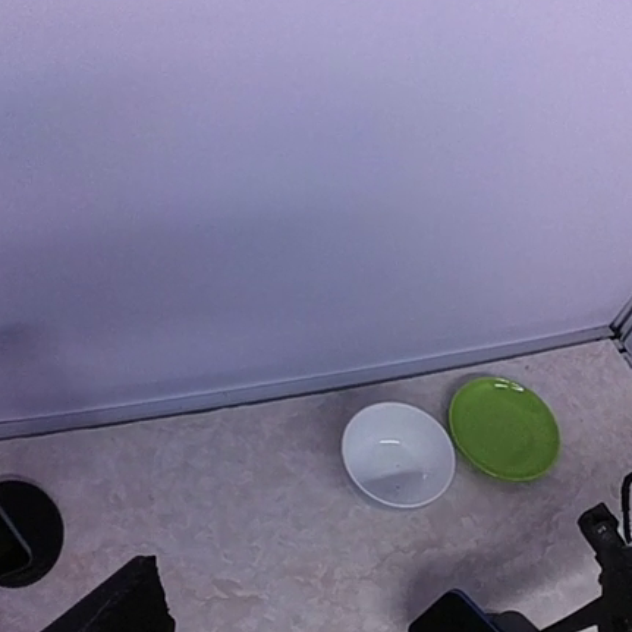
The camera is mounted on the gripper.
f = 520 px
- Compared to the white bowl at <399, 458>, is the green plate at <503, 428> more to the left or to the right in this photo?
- right
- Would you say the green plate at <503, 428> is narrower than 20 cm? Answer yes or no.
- yes
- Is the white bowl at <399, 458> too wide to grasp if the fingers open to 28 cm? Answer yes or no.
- no
